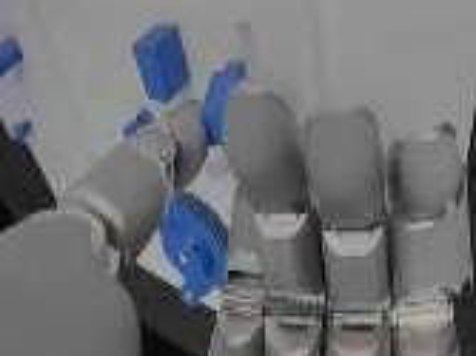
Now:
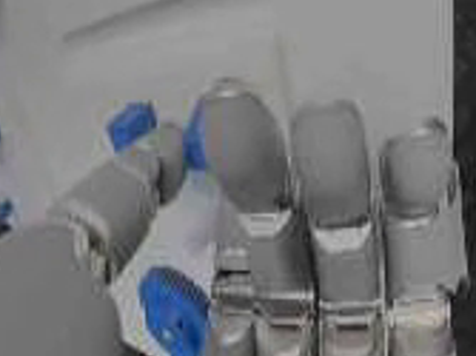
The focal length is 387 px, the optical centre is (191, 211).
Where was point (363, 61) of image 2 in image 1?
out of view
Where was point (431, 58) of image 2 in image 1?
[463, 4]
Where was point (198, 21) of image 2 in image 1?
out of view
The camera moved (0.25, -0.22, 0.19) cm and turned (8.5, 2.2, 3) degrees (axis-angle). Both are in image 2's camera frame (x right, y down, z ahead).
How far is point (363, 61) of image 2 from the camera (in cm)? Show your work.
Match in image 1: out of view, so can't triangulate
Estimated depth: about 10.8 cm
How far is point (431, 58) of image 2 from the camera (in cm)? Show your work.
Match in image 1: (463, 4)
Lens distortion: too large to triangulate
Estimated depth: about 9.6 cm
